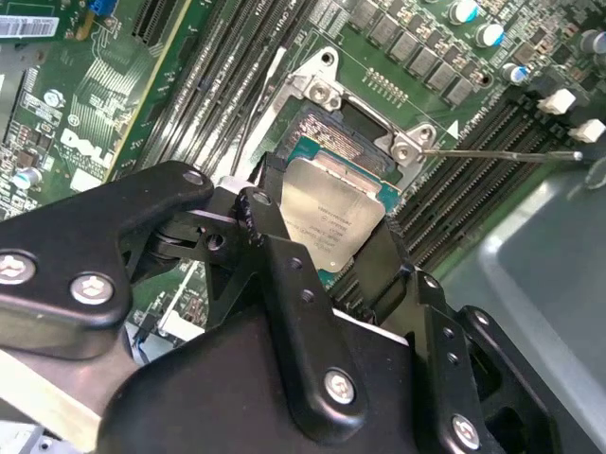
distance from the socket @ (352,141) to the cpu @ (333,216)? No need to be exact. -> About 2 inches, straight-line.
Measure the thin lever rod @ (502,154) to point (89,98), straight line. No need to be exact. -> That's roughly 7 inches.
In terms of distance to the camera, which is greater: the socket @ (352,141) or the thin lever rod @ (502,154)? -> The socket.
